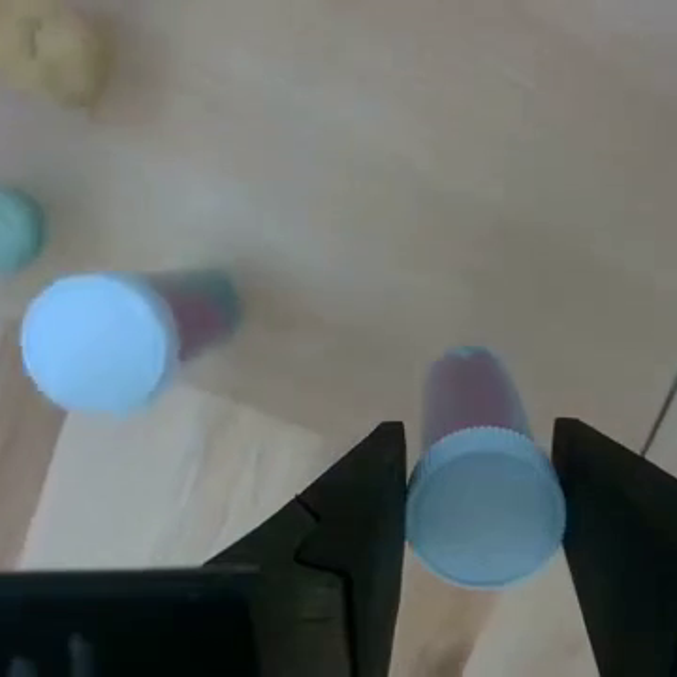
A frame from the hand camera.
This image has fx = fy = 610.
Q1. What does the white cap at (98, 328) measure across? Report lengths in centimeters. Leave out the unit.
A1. 2.7

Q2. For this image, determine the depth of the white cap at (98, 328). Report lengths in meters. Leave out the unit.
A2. 0.110

